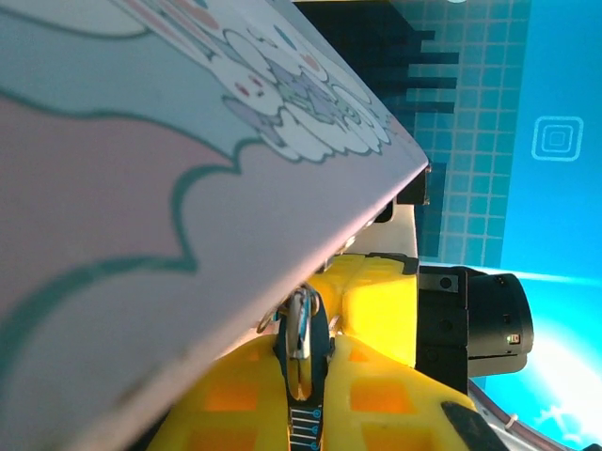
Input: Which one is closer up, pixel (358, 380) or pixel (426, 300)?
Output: pixel (358, 380)
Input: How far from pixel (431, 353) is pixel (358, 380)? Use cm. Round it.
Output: 13
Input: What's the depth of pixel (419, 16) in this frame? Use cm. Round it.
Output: 65
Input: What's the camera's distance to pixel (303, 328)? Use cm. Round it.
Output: 8
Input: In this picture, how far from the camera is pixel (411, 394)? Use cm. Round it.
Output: 7
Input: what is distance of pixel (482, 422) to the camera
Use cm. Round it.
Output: 6
